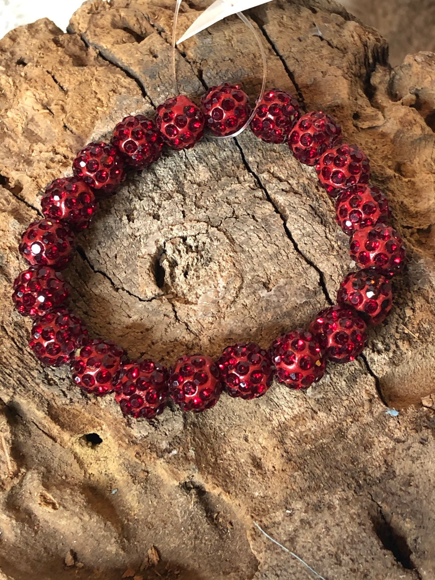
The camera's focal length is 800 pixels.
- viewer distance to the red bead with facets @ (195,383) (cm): 14.3
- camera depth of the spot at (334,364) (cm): 15.0
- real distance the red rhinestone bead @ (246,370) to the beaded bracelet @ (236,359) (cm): 0.3
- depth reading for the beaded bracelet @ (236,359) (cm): 14.4
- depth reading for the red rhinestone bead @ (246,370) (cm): 14.3
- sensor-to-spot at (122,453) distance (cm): 14.7
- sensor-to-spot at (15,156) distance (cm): 15.8
